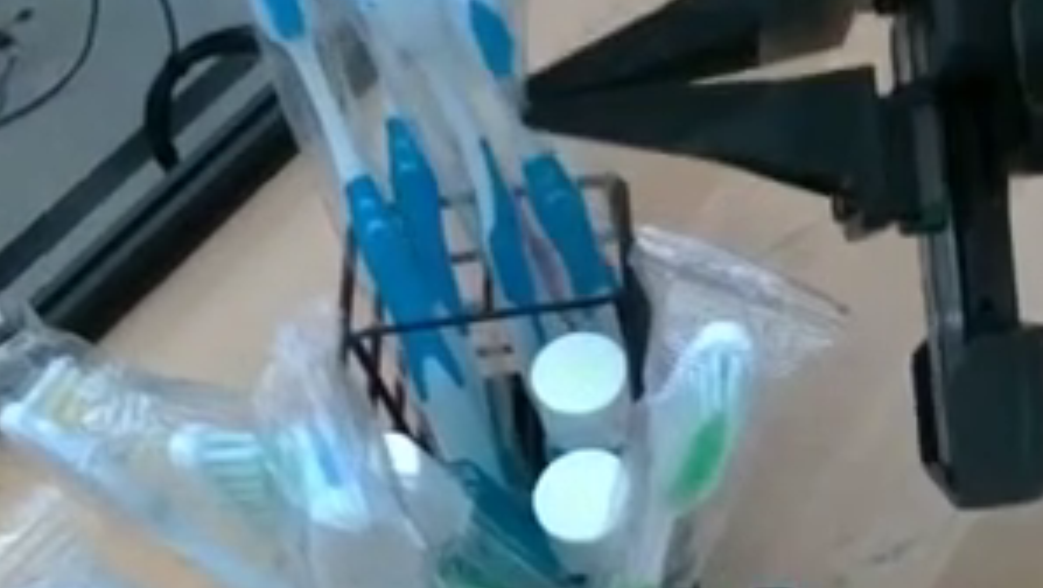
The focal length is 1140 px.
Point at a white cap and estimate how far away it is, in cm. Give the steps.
Location: (579, 372)
Endpoints: (577, 334), (577, 446)
Span in the image = 446 − 334 = 112 px
True span ≈ 2.7 cm
Distance from the camera = focal length × true span ÷ span in the image = 1140 × 2.7 ÷ 112 = 27.5 cm
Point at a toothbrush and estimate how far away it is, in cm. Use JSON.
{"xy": [446, 372], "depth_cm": 27.6}
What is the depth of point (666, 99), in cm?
22.7
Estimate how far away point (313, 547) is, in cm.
13.5
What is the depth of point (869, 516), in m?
0.34
